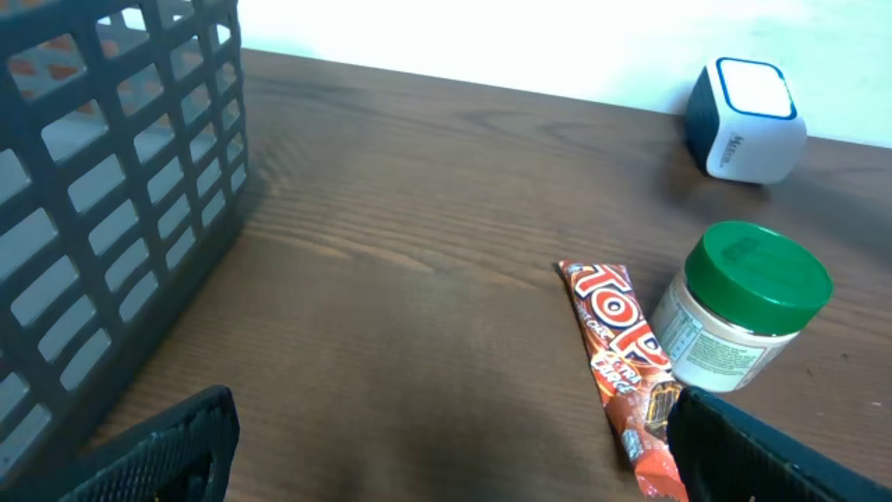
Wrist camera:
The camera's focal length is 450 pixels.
(1) State whether the red-orange snack packet appears left or right of the gripper.
Solution: Right.
(2) How far to go forward till I'm level with the red-orange snack packet? Use centimeters.
Solution: 11.7cm.
